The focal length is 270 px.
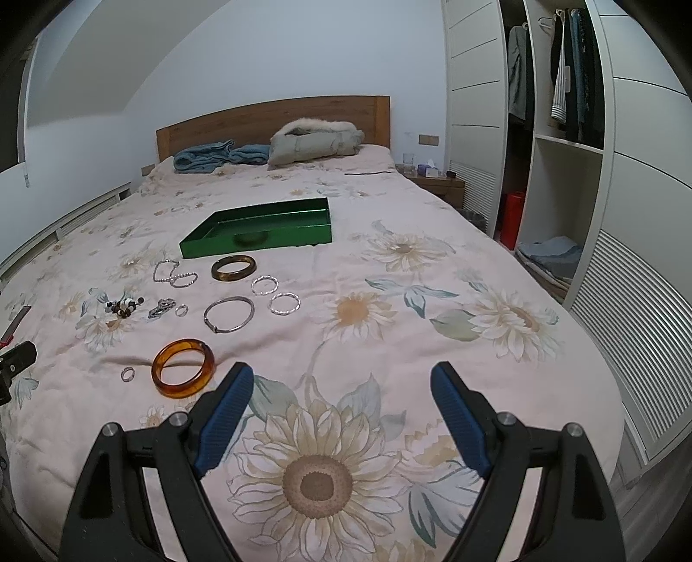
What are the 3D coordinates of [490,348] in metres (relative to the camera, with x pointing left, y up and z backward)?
(-0.150, -0.059, -0.236)

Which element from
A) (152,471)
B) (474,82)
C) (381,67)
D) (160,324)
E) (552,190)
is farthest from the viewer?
(381,67)

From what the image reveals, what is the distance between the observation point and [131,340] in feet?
0.858

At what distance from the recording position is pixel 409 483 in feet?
0.481

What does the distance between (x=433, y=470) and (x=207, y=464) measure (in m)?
0.162

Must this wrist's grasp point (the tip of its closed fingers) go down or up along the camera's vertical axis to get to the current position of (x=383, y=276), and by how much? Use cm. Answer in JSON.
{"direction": "up", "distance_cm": 5.6}

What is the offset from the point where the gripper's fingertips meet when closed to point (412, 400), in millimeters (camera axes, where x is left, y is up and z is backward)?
(-58, -56, -78)

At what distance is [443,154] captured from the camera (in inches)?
71.11

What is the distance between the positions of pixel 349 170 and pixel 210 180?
830 mm

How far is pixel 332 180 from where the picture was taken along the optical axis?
1010mm

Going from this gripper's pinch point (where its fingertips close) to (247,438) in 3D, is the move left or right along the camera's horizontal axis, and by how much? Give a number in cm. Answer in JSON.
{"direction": "left", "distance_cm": 7.7}

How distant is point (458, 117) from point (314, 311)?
1.928 metres

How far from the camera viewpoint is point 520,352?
0.225 m

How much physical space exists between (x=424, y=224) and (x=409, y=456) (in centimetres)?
46.7

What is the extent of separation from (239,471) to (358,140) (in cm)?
157.7

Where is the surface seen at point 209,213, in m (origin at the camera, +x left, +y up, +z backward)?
(0.401, 0.233, -0.706)

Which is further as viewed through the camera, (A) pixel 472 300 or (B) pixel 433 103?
(B) pixel 433 103

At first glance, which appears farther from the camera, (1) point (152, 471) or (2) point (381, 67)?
(2) point (381, 67)

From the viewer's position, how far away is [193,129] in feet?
5.050

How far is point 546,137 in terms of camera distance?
2.639 ft

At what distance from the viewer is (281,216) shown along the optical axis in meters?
0.622

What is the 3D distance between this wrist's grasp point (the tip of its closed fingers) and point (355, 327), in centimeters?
15.1

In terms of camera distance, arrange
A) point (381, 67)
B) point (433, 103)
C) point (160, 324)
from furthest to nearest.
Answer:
point (433, 103), point (381, 67), point (160, 324)

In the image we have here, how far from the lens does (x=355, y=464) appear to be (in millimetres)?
164

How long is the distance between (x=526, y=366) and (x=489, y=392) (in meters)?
0.056

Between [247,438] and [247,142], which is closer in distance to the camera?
[247,438]

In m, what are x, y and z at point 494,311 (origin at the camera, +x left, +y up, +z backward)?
(-0.182, -0.024, -0.280)
